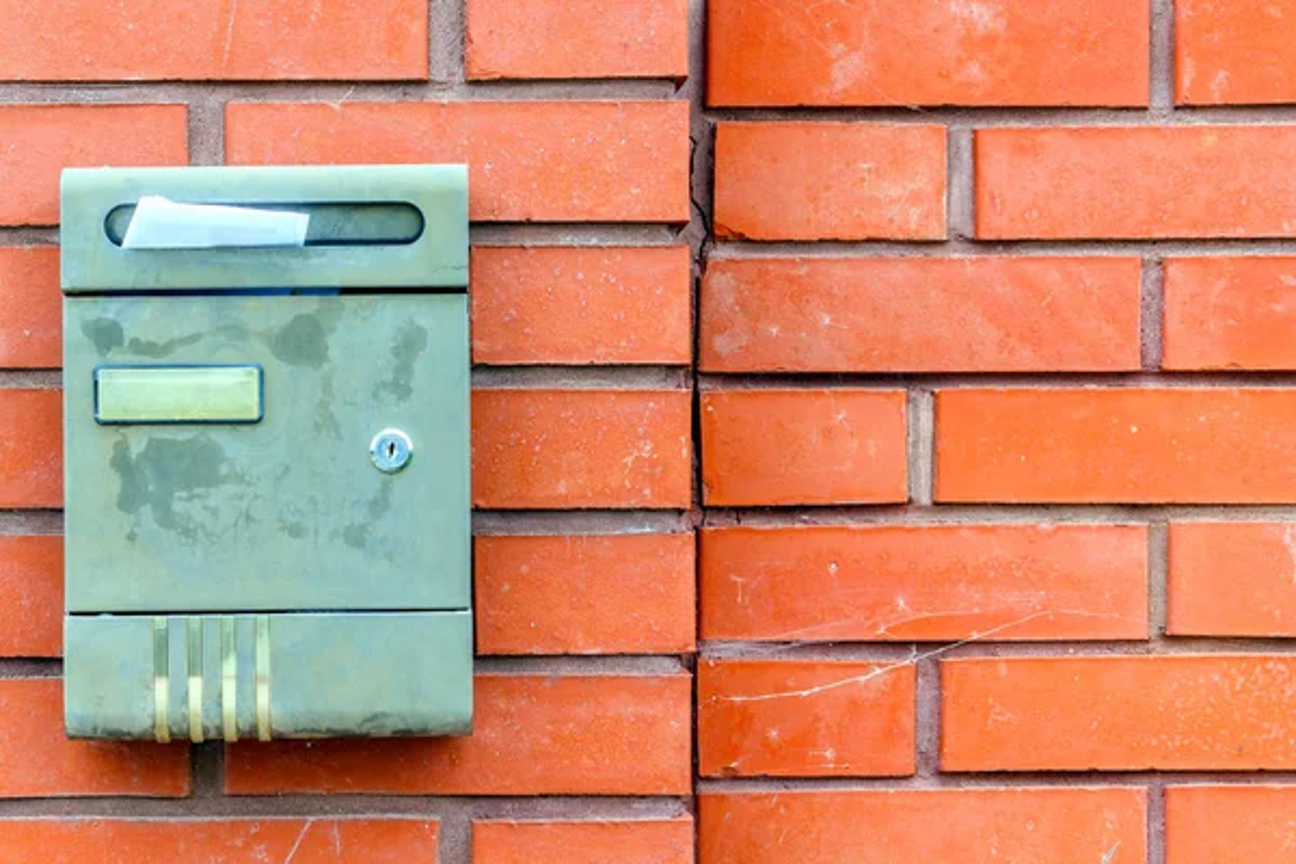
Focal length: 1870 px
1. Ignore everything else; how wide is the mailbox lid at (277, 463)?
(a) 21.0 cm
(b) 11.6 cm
a
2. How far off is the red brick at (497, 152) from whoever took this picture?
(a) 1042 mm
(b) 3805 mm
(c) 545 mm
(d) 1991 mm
a
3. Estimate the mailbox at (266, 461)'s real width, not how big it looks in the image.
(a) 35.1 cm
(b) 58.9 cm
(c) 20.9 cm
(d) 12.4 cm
c
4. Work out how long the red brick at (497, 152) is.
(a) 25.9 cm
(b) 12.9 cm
a
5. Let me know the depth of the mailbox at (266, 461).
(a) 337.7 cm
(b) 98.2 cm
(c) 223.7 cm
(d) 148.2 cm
b
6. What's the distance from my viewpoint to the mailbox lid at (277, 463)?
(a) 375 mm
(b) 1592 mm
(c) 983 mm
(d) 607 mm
c
